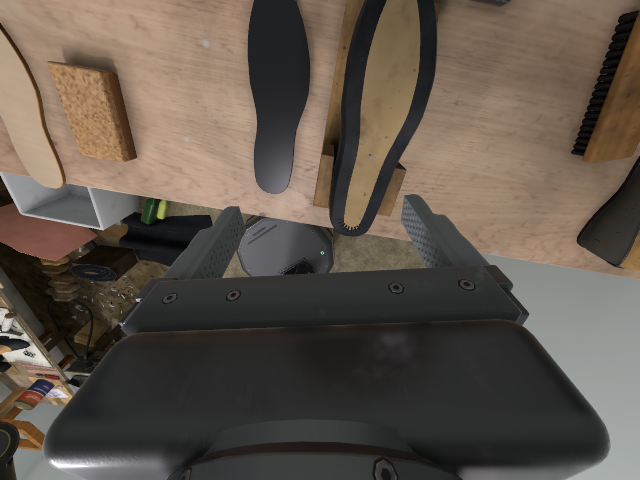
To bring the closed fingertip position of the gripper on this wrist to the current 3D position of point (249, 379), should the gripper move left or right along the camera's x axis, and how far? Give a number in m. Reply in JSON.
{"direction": "left", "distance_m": 0.016}

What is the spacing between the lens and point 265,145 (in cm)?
33.7

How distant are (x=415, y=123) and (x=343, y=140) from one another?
0.230 feet

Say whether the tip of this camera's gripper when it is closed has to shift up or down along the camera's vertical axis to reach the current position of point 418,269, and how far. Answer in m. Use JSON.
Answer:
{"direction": "down", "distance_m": 0.028}

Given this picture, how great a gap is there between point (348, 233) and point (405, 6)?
0.686ft

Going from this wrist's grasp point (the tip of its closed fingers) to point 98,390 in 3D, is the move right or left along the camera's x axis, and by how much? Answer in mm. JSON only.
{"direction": "left", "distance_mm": 50}

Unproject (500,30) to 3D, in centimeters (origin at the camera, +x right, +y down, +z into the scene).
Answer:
(20.7, -24.0, 26.7)

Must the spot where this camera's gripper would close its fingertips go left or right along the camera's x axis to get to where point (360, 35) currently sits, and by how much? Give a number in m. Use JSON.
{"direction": "right", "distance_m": 0.033}

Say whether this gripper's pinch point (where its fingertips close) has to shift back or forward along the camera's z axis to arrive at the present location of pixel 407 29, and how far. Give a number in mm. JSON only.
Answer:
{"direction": "forward", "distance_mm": 28}

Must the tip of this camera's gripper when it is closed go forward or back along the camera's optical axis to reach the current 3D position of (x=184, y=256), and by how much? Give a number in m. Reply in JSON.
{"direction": "back", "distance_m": 0.048}

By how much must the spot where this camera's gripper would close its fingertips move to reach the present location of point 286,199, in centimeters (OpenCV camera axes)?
(-5.6, -4.8, 22.3)

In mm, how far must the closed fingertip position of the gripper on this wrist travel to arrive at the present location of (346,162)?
110

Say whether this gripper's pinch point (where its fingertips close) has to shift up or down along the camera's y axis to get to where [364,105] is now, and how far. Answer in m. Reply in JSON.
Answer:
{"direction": "up", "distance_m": 0.107}

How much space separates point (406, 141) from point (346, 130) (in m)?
0.061

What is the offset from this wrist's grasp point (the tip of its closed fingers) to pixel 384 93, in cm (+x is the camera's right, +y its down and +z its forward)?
(5.8, -11.5, 5.0)

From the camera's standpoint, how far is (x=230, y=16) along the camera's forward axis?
0.887 ft

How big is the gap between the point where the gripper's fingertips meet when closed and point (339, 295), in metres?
0.099

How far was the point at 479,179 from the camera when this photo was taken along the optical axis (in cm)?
35.6

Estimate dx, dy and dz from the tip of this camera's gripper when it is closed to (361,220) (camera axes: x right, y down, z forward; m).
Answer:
(0.049, -0.005, 0.117)

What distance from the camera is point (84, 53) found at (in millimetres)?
294
